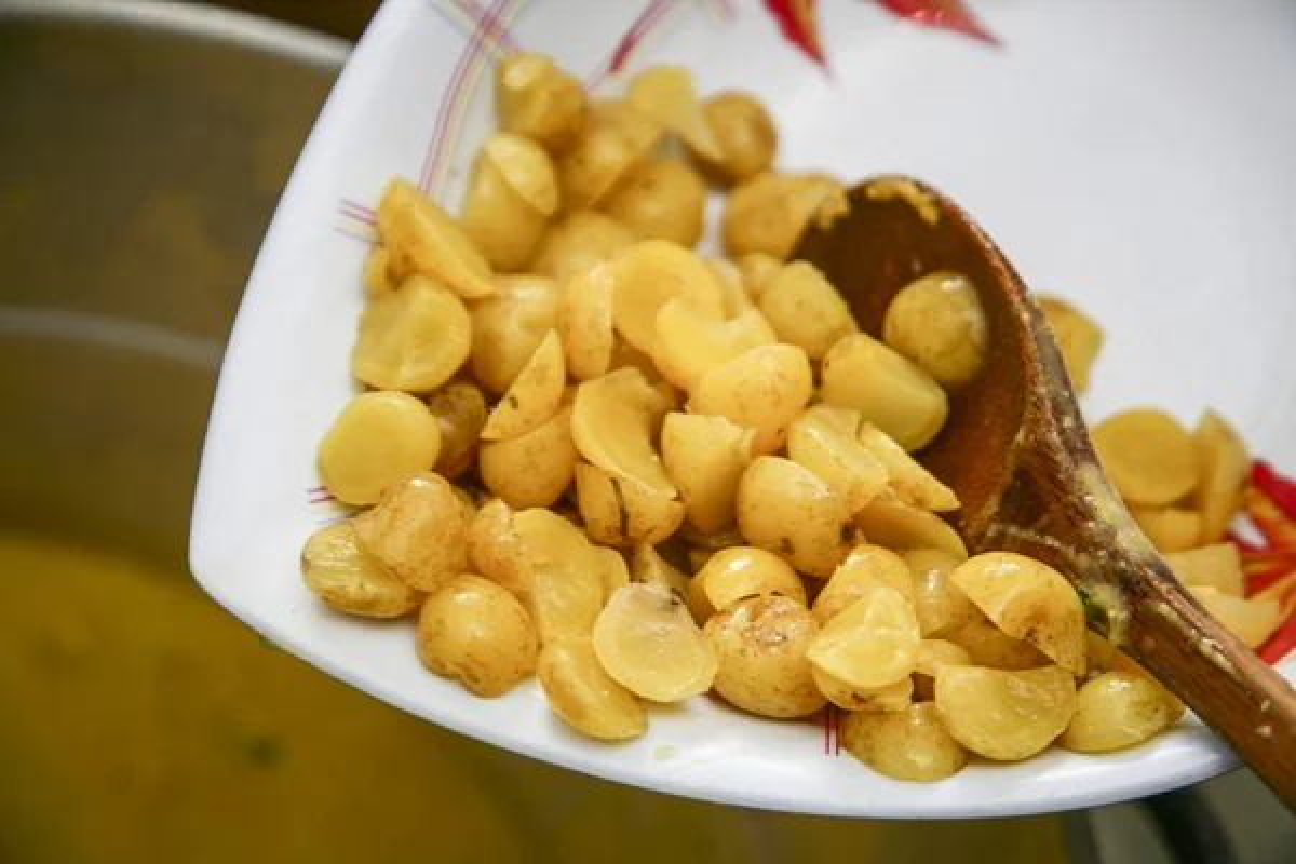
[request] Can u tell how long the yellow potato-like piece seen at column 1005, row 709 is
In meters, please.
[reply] The overall length of the yellow potato-like piece seen at column 1005, row 709 works out to 0.030 meters.
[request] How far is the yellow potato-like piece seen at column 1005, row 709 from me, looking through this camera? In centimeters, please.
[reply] Seen from the camera, the yellow potato-like piece seen at column 1005, row 709 lies at a depth of 40.5 centimeters.
